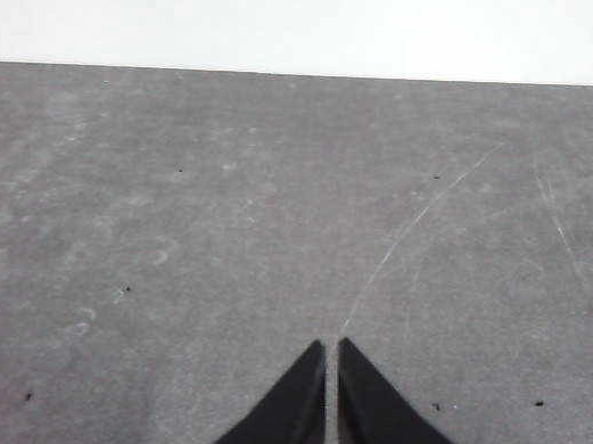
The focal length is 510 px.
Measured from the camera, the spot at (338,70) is 68.8 centimeters away.
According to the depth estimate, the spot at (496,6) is 63.6 centimeters from the camera.
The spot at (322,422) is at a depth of 11.0 centimeters.
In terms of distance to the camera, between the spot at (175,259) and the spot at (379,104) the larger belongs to the spot at (379,104).
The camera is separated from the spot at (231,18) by 66.1 centimeters.
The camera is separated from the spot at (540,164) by 48.8 centimeters.
